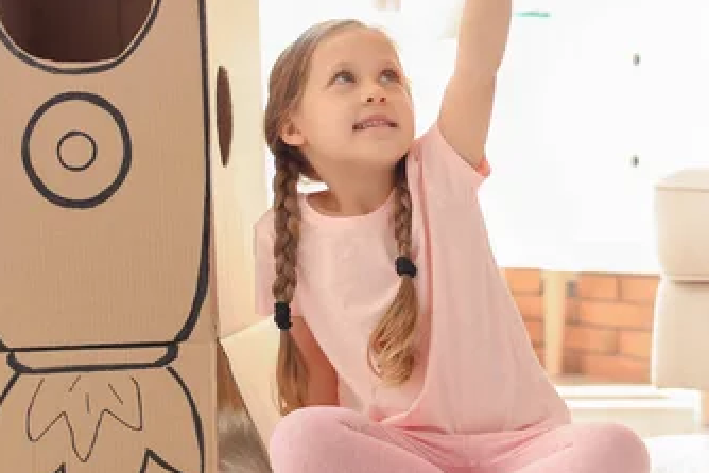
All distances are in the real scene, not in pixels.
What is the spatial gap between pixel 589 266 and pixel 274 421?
168 cm

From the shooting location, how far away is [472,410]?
1571 millimetres

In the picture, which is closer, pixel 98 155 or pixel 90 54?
pixel 98 155

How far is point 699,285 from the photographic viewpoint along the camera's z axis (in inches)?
85.0

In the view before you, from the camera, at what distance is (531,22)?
11.2ft

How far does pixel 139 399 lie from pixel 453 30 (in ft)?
7.02

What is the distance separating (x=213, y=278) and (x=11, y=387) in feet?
0.78

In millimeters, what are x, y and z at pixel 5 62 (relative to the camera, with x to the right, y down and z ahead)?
(-371, -185, 1600)

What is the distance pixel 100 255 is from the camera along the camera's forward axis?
1.60 metres

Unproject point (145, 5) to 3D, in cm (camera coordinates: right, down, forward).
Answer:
(-30, -33, 211)

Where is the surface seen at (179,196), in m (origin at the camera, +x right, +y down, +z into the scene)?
(-0.19, -0.04, 1.60)

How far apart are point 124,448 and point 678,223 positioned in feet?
3.06

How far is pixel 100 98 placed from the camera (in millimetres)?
1603

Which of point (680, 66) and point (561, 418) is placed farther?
point (680, 66)

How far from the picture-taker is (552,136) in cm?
339

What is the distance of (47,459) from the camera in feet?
5.21

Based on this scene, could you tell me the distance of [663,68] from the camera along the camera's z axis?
125 inches

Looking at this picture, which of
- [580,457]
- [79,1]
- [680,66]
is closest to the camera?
[580,457]

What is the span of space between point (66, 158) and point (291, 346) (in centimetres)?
32

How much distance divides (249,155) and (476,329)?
1.49 ft

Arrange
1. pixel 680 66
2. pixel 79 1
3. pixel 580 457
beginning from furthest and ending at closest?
1. pixel 680 66
2. pixel 79 1
3. pixel 580 457

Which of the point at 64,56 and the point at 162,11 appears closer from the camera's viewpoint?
the point at 162,11

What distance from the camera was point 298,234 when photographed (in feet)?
5.40
